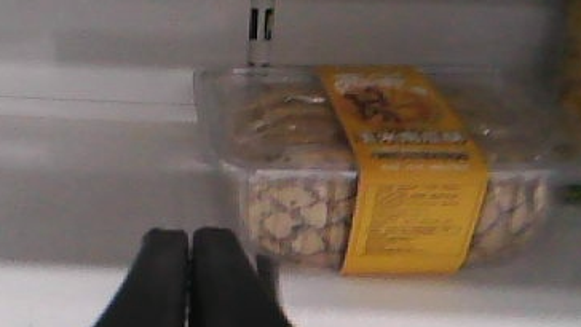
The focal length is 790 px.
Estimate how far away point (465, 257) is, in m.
0.490
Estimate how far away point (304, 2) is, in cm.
63.4
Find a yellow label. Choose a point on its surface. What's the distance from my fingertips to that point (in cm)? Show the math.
Where the fingertips would meet: pixel (196, 289), depth ≈ 12.0 cm
Yellow label: pixel (385, 171), depth ≈ 44.8 cm
Ahead = object depth - fingertip depth = 44.8 - 12.0 = 32.8 cm
Right of the fingertips ≈ 10.7 cm
Down from the fingertips ≈ 1.5 cm
Straight-line distance = √(ahead² + right² + down²) = √(32.8² + 10.7² + 1.5²) = 34.5 cm
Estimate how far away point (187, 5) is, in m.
0.641
